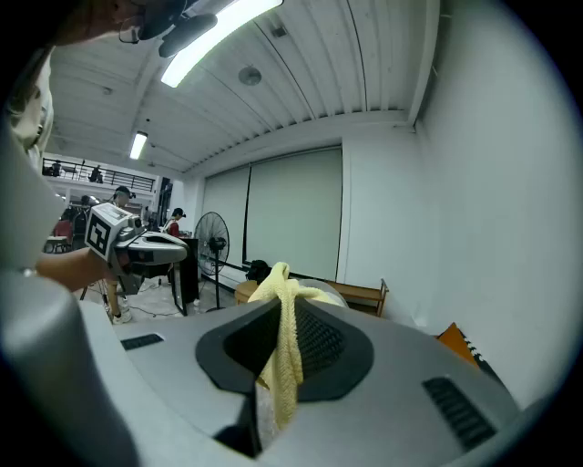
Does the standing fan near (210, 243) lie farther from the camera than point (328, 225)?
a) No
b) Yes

a) No

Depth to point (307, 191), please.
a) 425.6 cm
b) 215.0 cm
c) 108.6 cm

b) 215.0 cm

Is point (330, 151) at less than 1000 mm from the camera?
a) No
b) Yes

a) No

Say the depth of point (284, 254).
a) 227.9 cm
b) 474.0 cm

a) 227.9 cm

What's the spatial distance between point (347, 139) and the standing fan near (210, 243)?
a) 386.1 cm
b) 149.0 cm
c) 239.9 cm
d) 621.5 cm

c) 239.9 cm

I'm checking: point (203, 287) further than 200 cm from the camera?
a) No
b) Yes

b) Yes

